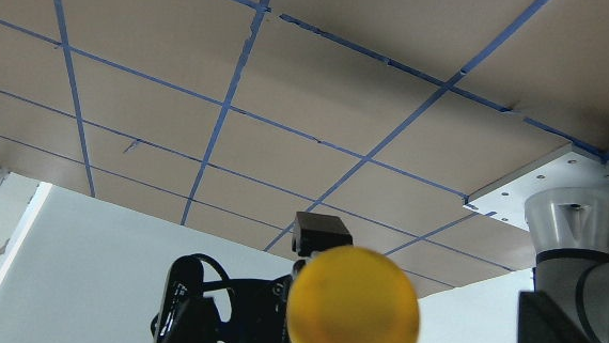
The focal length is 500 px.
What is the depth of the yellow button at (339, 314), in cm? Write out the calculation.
Real size ≈ 3.9 cm
Opposite edges: (286, 314), (418, 314)
Apparent size = 418 - 286 = 132 px
Depth = focal length * real size / apparent size = 500 * 3.9 / 132 = 14.8 cm
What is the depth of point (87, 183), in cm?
122.2
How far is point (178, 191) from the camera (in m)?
1.137
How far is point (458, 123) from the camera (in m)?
0.667
